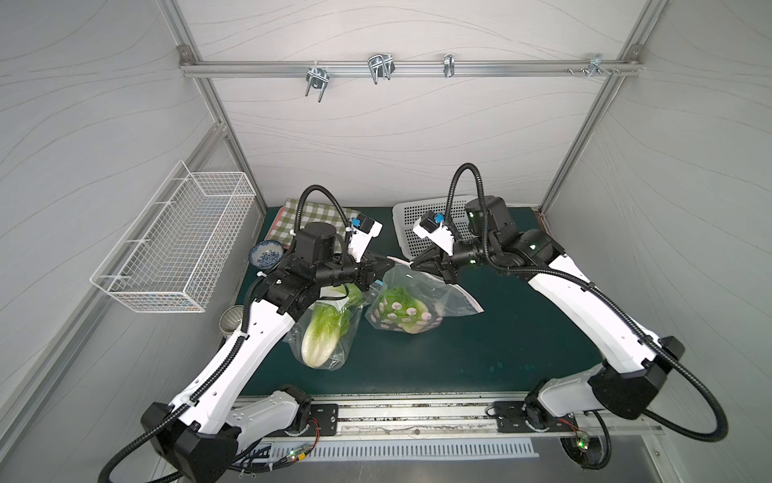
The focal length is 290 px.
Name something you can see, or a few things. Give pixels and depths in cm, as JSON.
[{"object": "blue white porcelain bowl", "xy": [267, 256], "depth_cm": 106.7}, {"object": "aluminium base rail", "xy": [381, 415], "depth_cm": 76.4}, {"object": "aluminium top rail", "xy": [399, 67], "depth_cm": 79.3}]
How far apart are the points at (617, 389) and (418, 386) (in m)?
0.492
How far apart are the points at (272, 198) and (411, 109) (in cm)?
68.1
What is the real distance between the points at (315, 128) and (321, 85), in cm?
20.4
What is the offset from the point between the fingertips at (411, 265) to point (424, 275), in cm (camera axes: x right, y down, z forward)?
2.9, 2.3, -0.1
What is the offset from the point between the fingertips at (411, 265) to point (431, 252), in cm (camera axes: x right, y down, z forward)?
3.7, -3.0, -5.4
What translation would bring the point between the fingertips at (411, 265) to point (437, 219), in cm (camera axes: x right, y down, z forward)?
4.2, -9.5, -10.0
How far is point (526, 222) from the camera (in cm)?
120.9
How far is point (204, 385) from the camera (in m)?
0.393
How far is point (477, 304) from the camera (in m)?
0.672
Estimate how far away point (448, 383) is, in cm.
80.9
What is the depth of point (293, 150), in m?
1.044
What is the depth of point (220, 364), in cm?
41.8
